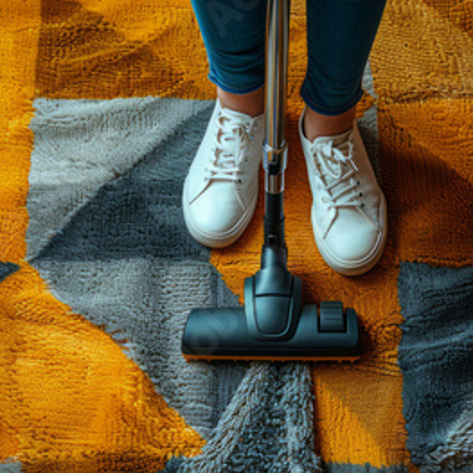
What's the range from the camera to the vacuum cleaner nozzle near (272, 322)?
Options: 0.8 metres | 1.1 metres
1.1 metres
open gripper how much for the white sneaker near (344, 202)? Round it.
0.1 metres.
